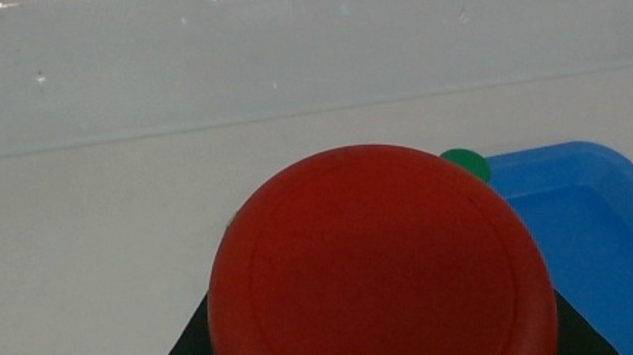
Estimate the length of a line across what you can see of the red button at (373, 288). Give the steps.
True size ≈ 3.9 cm
Edge pixels: (209, 288), (553, 288)
Apparent size = 553 − 209 = 344 px
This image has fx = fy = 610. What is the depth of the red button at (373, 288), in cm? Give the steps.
Distance = focal length × true size / apparent size = 610 × 3.9 / 344 = 6.9 cm
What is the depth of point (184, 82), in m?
0.581
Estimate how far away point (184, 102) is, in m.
0.585
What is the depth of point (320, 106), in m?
0.617
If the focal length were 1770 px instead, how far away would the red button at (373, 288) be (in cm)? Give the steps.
Distance = focal length × true size / apparent size = 1770 × 3.9 / 344 = 20.1 cm
